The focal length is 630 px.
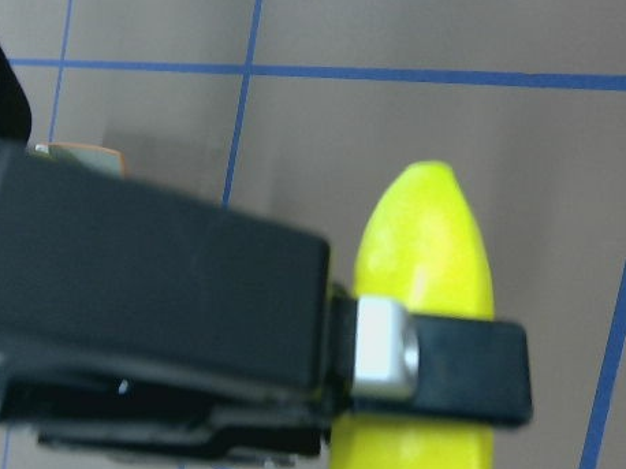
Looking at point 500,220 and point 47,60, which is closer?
point 500,220

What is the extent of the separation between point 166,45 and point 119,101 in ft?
0.36

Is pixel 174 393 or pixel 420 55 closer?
pixel 174 393

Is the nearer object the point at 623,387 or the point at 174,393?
the point at 174,393

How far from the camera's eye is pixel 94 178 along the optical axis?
0.390 ft

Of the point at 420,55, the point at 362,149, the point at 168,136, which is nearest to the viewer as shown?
the point at 420,55

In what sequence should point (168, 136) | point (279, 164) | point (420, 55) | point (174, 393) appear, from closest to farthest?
point (174, 393)
point (420, 55)
point (279, 164)
point (168, 136)

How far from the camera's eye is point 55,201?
0.379 feet

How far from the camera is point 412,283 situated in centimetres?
16.8

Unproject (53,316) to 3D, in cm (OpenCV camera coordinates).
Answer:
(-4.5, 1.4, 11.2)

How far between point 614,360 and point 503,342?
297 millimetres

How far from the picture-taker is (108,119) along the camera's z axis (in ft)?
2.70

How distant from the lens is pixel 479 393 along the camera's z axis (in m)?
0.14

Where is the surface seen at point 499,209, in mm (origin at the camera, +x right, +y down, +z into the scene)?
(136, -18, 454)

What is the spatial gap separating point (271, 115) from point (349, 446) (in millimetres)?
498

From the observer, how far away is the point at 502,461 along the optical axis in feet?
1.46

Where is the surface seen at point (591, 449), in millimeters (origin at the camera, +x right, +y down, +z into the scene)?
(181, 140, 402)

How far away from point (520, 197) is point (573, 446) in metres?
0.17

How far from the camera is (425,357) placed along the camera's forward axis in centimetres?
14.2

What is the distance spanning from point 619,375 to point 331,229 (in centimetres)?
26.4

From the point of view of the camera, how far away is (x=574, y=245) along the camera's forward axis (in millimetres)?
416

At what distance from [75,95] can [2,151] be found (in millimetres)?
834

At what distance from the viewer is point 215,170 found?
674 mm
